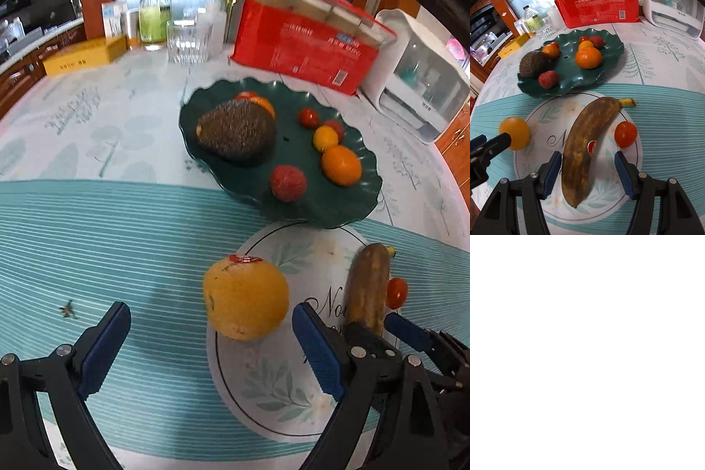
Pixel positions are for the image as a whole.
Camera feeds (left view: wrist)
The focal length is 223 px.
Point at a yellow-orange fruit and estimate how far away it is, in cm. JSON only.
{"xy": [246, 300], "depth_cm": 11.4}
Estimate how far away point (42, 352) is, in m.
0.127
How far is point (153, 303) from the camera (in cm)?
15.4
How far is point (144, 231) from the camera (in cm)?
17.5
